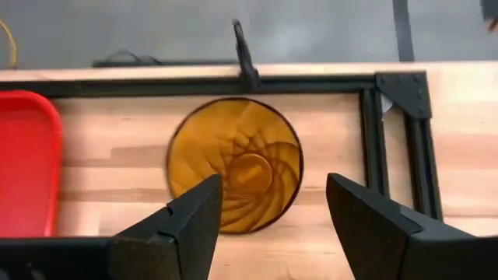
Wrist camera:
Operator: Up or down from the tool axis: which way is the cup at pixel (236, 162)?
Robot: Down.
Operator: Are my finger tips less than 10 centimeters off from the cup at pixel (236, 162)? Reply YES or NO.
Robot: NO.
